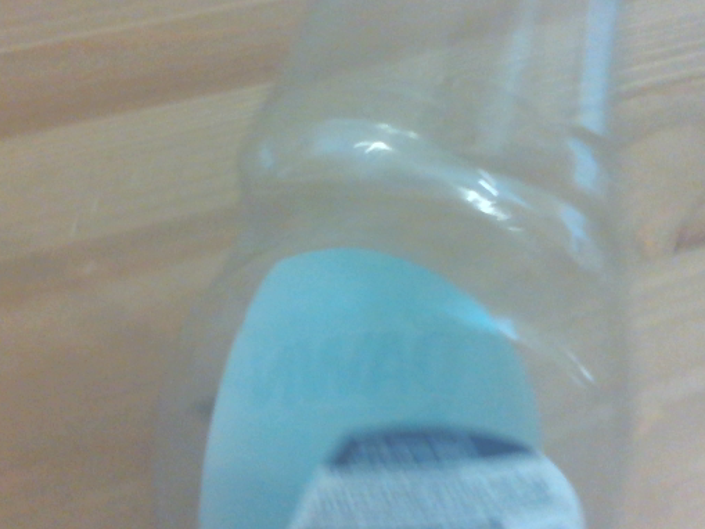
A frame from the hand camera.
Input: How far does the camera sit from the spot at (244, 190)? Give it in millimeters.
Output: 301 millimeters
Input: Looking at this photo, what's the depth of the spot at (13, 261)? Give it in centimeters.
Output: 27.9 centimeters
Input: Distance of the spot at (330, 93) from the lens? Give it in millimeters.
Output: 321 millimeters
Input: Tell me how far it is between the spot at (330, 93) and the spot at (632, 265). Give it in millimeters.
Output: 129 millimeters
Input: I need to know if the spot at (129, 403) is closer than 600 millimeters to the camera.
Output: Yes
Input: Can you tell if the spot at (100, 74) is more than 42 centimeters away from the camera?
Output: No
